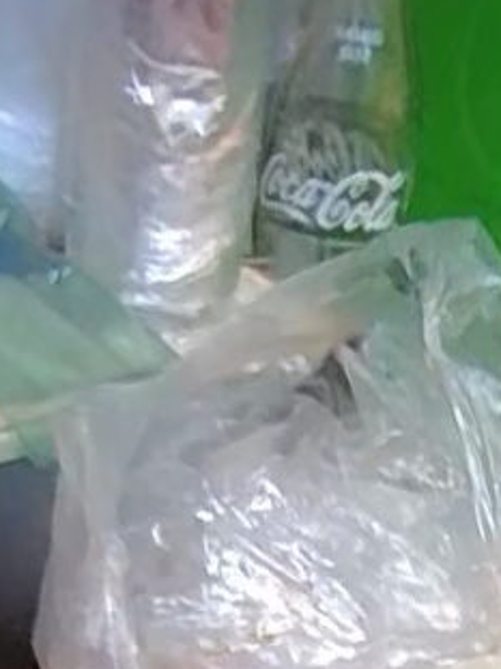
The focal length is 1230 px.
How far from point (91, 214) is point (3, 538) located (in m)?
0.136

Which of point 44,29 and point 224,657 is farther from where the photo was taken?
point 44,29

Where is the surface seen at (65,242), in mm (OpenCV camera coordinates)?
(-77, -38, 519)

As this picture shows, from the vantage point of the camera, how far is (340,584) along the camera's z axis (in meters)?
0.398

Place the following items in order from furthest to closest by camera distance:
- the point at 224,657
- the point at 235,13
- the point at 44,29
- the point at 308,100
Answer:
the point at 44,29, the point at 308,100, the point at 235,13, the point at 224,657

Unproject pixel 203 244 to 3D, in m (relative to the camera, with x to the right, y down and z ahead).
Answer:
(-0.020, -0.036, 0.517)

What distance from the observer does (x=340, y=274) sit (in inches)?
19.59

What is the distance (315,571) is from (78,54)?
0.770ft

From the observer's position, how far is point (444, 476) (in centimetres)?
44.1

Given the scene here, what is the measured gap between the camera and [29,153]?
582 mm

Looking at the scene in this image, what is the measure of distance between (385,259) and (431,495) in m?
0.104

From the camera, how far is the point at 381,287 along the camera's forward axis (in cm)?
50.6

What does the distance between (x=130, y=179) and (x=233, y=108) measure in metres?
0.048

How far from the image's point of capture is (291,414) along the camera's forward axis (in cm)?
46.2

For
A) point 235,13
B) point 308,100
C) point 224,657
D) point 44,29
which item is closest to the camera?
point 224,657

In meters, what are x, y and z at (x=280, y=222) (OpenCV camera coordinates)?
(0.014, -0.053, 0.608)

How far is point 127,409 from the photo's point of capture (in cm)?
41.6

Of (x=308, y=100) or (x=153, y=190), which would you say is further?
(x=308, y=100)

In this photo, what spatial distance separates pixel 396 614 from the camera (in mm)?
398

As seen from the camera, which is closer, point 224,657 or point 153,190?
point 224,657

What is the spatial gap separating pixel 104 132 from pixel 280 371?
0.378 ft

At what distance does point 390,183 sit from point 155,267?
0.477 feet

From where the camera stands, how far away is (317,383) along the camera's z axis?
0.524 meters
